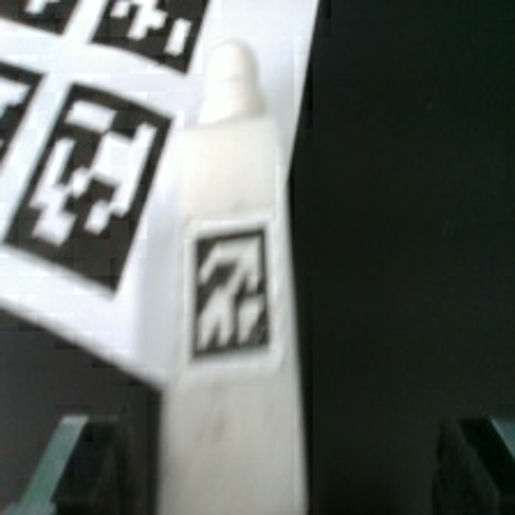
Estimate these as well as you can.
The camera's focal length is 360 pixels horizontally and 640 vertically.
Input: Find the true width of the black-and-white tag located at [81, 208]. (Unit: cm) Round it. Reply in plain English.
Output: In reality, the black-and-white tag located at [81, 208] is 4 cm wide.
